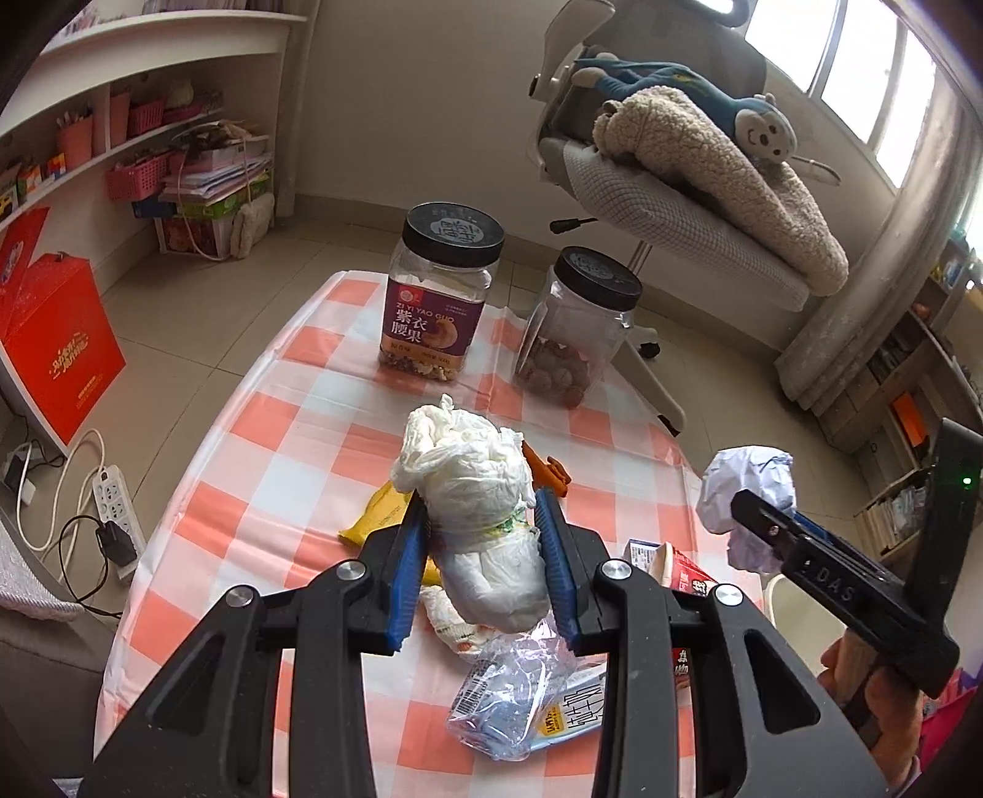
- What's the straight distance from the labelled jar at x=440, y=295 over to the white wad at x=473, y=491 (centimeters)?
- roughly 26.0 centimeters
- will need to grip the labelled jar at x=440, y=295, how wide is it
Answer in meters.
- roughly 0.092 meters
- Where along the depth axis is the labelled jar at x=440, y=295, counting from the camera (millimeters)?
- roughly 325 millimeters
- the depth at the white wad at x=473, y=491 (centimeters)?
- roughly 9.8 centimeters
